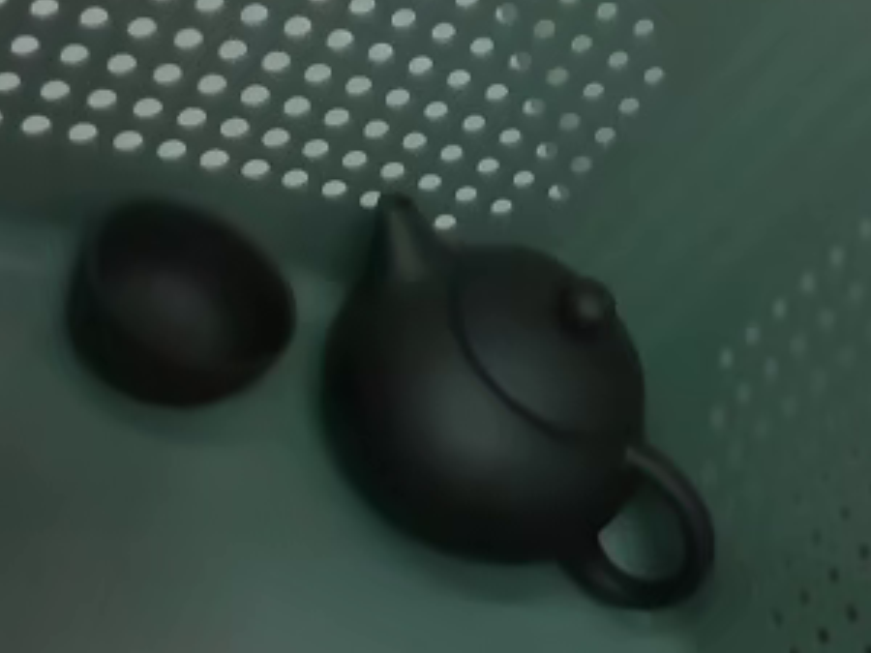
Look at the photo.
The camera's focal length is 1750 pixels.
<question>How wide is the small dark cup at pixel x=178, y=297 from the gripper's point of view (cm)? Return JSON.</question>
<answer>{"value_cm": 4.4}</answer>
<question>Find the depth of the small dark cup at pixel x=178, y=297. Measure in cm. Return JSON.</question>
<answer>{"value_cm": 37.7}</answer>
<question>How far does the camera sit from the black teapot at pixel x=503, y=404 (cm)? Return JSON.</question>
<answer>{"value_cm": 38.2}</answer>
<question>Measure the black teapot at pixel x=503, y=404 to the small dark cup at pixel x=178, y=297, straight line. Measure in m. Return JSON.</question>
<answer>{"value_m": 0.073}</answer>
